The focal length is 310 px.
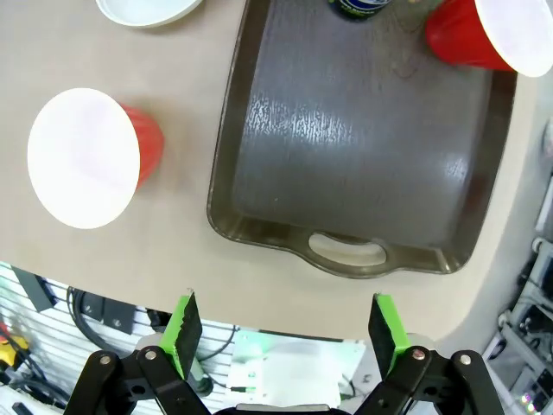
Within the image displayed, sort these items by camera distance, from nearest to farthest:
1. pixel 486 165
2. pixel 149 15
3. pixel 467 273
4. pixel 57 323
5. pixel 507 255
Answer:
pixel 149 15 < pixel 486 165 < pixel 467 273 < pixel 57 323 < pixel 507 255

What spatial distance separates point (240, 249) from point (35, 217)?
260 millimetres

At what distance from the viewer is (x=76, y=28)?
0.785 ft

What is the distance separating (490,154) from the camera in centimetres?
28.1

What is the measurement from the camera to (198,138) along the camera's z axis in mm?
281

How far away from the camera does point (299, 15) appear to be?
9.61 inches

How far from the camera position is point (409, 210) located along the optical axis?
30.1 centimetres

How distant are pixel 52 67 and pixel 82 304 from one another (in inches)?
16.91

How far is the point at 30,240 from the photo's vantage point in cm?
31.3

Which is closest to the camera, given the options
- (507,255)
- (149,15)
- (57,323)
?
(149,15)

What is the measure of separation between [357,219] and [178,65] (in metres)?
0.227

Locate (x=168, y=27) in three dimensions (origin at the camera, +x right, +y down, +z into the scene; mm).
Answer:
(-103, -176, 247)

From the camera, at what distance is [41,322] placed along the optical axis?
20.71 inches

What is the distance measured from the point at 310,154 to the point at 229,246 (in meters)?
0.122

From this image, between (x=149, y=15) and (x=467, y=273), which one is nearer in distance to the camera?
(x=149, y=15)

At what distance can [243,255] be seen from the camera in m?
0.318

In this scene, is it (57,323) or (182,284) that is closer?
(182,284)

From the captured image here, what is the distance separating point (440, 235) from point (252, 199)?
0.671 feet

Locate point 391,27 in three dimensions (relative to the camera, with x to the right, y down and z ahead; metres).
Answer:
(0.108, -0.176, 0.245)

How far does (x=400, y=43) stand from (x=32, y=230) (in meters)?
0.464

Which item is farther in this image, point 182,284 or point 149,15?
point 182,284

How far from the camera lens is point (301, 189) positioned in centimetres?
29.5

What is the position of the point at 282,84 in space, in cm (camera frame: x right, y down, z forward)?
(0.4, -11.6, 26.4)
